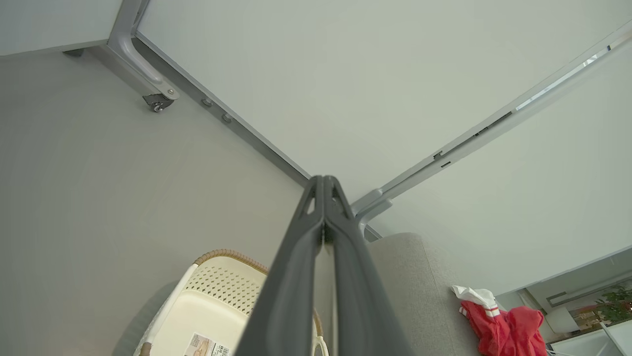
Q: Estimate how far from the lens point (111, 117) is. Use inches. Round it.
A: 23 in
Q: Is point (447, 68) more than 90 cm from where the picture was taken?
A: no
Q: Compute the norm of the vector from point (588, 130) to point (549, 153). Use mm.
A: 126 mm
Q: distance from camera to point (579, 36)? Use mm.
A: 600 mm
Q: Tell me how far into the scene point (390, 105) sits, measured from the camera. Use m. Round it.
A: 0.75 m
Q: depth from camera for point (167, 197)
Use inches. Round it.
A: 22 in
